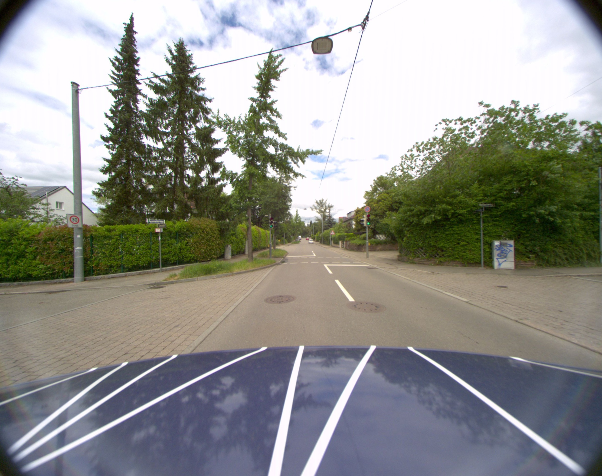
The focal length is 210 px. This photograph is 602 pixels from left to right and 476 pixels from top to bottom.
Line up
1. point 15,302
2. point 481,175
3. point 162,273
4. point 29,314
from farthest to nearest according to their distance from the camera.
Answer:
1. point 162,273
2. point 481,175
3. point 15,302
4. point 29,314

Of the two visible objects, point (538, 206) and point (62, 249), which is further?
point (62, 249)

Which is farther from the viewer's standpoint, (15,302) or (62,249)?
(62,249)

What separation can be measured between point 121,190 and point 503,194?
18608 millimetres

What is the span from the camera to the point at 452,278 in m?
8.40

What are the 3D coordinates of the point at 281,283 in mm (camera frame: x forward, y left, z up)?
(8307, 806, -1696)

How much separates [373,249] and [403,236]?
10.9 m

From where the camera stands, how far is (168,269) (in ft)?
38.1

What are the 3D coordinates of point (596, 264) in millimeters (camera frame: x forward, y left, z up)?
(8005, -11153, -921)

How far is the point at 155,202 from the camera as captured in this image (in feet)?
48.2

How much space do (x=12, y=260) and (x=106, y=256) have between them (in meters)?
4.06

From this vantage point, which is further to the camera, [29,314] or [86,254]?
[86,254]

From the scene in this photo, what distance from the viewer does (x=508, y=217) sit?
28.7 feet

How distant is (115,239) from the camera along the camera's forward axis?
10.3 m

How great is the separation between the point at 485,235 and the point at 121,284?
16.0m

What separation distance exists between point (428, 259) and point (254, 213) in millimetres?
55944

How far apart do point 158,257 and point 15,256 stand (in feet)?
19.2

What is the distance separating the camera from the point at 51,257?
9.93 meters

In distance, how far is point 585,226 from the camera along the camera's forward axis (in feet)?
26.9

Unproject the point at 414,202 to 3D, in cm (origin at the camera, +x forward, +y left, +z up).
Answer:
(1202, -640, 216)

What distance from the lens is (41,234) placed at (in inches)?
400

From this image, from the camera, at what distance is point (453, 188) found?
983cm

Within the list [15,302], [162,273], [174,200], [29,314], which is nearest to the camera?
[29,314]
